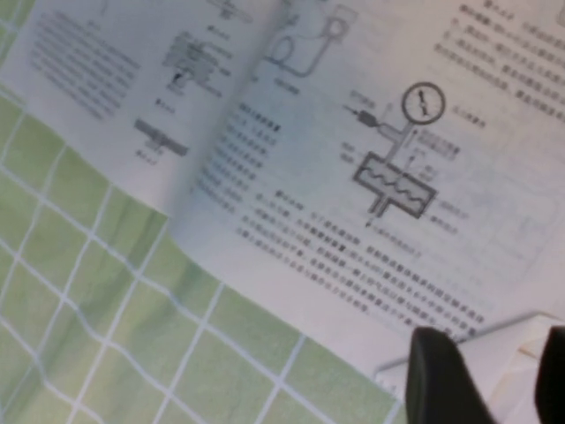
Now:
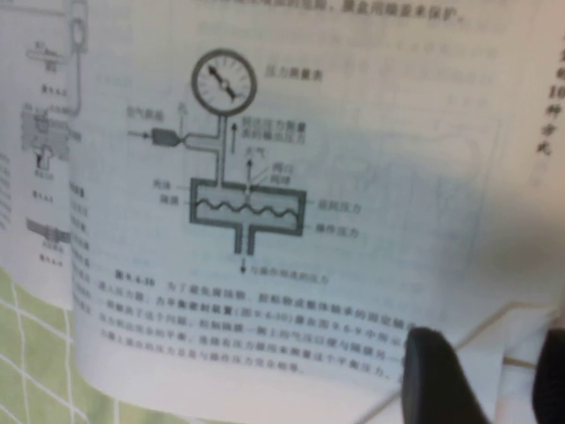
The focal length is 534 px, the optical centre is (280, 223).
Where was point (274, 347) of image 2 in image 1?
[359, 288]
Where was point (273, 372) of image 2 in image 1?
[347, 305]
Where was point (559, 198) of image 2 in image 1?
out of view
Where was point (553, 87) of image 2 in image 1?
out of view
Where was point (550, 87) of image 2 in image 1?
out of view
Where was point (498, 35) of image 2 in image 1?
out of view
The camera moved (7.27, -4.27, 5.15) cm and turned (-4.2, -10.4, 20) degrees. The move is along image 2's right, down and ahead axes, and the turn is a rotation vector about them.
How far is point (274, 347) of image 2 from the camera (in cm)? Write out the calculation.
Same point in image 1: (359, 288)
Lens distortion: small
With the camera's turn undone = (359, 288) rotated by (4.2, 10.4, -20) degrees = (471, 202)
Shift in x = 471 − 274 = 197 px
Pixels from centre = 471 − 280 = 191 px
Depth = (focal length × move right − pixels from centre × move ahead) ÷ shift = (534 × 7.27 − 191 × 5.15) ÷ 197 = (3882.18 − 983.65) ÷ 197 = 2898.53 ÷ 197 = 14.7 cm
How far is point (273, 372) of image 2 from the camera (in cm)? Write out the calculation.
Same point in image 1: (347, 305)
Lens distortion: small
With the camera's turn undone = (347, 305) rotated by (4.2, 10.4, -20) degrees = (465, 223)
Shift in x = 465 − 273 = 192 px
Pixels from centre = 465 − 280 = 185 px
Depth = (focal length × move right − pixels from centre × move ahead) ÷ shift = (534 × 7.27 − 185 × 5.15) ÷ 192 = (3882.18 − 952.75) ÷ 192 = 2929.43 ÷ 192 = 15.3 cm
